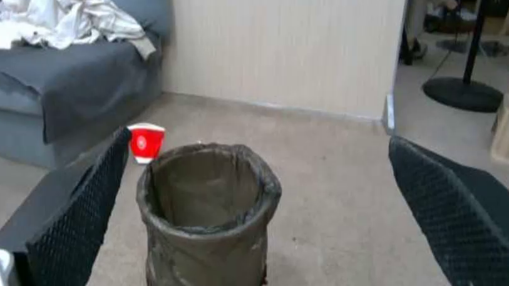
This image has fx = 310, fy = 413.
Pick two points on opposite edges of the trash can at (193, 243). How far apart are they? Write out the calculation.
Physical size: about 21.1 cm
Edges: (148, 242), (267, 245)
Size in pixels = sqrt((267 - 148)^2 + (245 - 242)^2) = 119 px
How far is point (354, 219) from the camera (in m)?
0.949
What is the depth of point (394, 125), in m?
1.408
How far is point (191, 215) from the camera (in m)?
0.692
